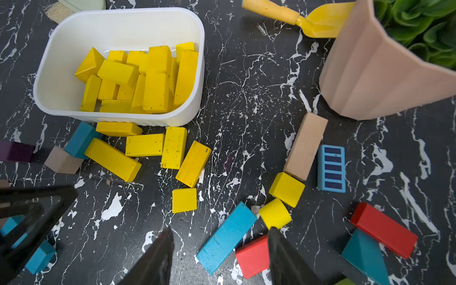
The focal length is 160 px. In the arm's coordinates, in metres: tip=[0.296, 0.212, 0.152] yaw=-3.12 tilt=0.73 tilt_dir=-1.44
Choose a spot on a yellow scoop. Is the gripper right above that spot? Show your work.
Yellow scoop: at (323, 23)
Where the gripper would land: (231, 210)
Gap right in the image ≈ 0.158 m
Gap up in the image ≈ 0.278 m
Image right, in the arm's axes = (cos(yaw), sin(yaw)) = (cos(-3.12), sin(-3.12)) = (-1.000, -0.022)
Image up, in the arm's axes = (-sin(yaw), cos(yaw)) = (0.022, -1.000)
Move = gap right * image right + gap up * image up = 0.158 * (-1.000, -0.022) + 0.278 * (0.022, -1.000) = (-0.152, -0.281) m
Target = tip + move = (0.296, 0.212) + (-0.152, -0.281) = (0.144, -0.069) m
Distance to move = sqrt((-0.152)^2 + (-0.281)^2) = 0.319 m
Lined up (within 0.02 m)? 0.319 >= 0.02, so no
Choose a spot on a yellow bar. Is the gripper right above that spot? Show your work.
Yellow bar: at (176, 134)
Where the gripper would land: (231, 210)
Gap right in the image ≈ -0.084 m
Gap up in the image ≈ 0.103 m
Image right, in the arm's axes = (cos(yaw), sin(yaw)) = (cos(-3.12), sin(-3.12)) = (-1.000, -0.022)
Image up, in the arm's axes = (-sin(yaw), cos(yaw)) = (0.022, -1.000)
Move = gap right * image right + gap up * image up = -0.084 * (-1.000, -0.022) + 0.103 * (0.022, -1.000) = (0.086, -0.101) m
Target = tip + move = (0.296, 0.212) + (0.086, -0.101) = (0.382, 0.111) m
Distance to move = sqrt(0.086^2 + (-0.101)^2) = 0.133 m
Lined up (within 0.02 m)? 0.133 >= 0.02, so no
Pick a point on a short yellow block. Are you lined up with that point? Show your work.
Short yellow block: at (108, 156)
Where the gripper would land: (231, 210)
Gap right in the image ≈ -0.192 m
Gap up in the image ≈ 0.071 m
Image right, in the arm's axes = (cos(yaw), sin(yaw)) = (cos(-3.12), sin(-3.12)) = (-1.000, -0.022)
Image up, in the arm's axes = (-sin(yaw), cos(yaw)) = (0.022, -1.000)
Move = gap right * image right + gap up * image up = -0.192 * (-1.000, -0.022) + 0.071 * (0.022, -1.000) = (0.194, -0.067) m
Target = tip + move = (0.296, 0.212) + (0.194, -0.067) = (0.490, 0.145) m
Distance to move = sqrt(0.194^2 + (-0.067)^2) = 0.205 m
Lined up (within 0.02 m)? 0.205 >= 0.02, so no
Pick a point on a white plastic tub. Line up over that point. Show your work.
White plastic tub: at (129, 29)
Where the gripper would land: (231, 210)
Gap right in the image ≈ -0.166 m
Gap up in the image ≈ 0.268 m
Image right, in the arm's axes = (cos(yaw), sin(yaw)) = (cos(-3.12), sin(-3.12)) = (-1.000, -0.022)
Image up, in the arm's axes = (-sin(yaw), cos(yaw)) = (0.022, -1.000)
Move = gap right * image right + gap up * image up = -0.166 * (-1.000, -0.022) + 0.268 * (0.022, -1.000) = (0.172, -0.264) m
Target = tip + move = (0.296, 0.212) + (0.172, -0.264) = (0.468, -0.052) m
Distance to move = sqrt(0.172^2 + (-0.264)^2) = 0.315 m
Already lined up (within 0.02 m)? 0.315 >= 0.02, so no
